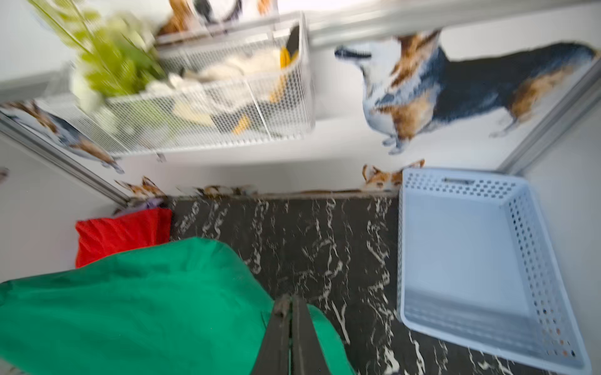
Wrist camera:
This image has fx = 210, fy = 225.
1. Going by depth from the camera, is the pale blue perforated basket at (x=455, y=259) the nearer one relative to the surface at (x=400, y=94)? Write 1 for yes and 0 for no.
0
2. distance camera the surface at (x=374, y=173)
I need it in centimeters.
Depth: 58.3 cm.
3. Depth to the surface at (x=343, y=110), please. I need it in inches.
Estimated at 17.2 in.
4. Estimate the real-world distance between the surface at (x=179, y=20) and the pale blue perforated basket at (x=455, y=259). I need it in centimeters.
They're about 69.5 cm apart.
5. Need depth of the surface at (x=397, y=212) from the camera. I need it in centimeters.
About 56.9 cm.
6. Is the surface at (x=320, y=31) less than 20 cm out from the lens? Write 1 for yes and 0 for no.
0
